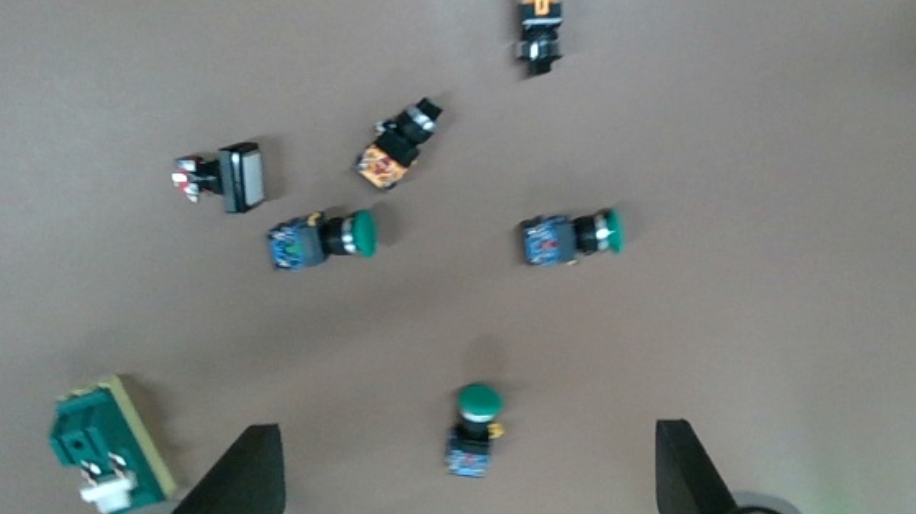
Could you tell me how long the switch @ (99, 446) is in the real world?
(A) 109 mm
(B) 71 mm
A
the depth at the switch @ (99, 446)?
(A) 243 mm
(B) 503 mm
B
